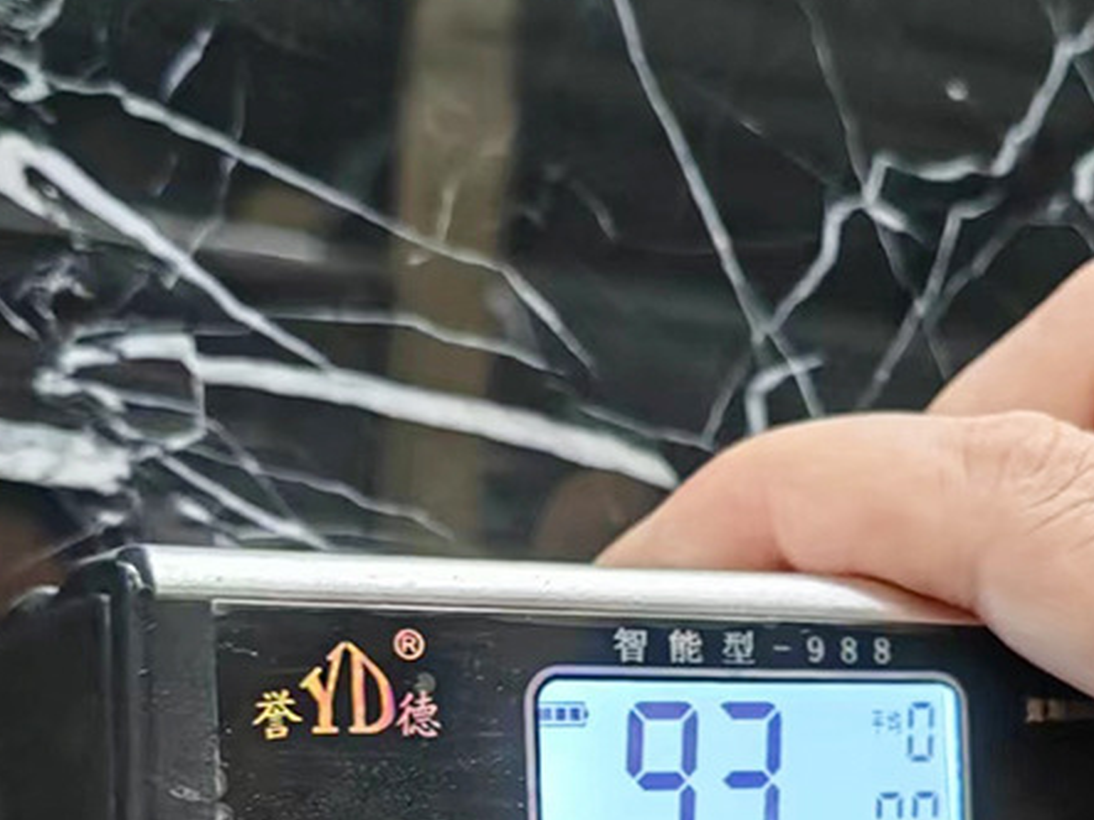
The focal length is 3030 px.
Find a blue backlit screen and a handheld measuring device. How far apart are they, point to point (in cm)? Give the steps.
Blue backlit screen: pixel (744, 776), depth: about 31.9 cm
Handheld measuring device: pixel (542, 794), depth: about 30.8 cm
Gap across the image: about 2.1 cm
Depth gap = 31.9 - 30.8 = 1.1 cm
Total distance = sqrt(gap across the image^2 + depth gap^2) = sqrt(2.1^2 + 1.1^2) = 2.4 cm
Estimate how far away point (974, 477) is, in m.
0.332
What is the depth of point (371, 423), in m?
0.368
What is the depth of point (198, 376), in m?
0.359
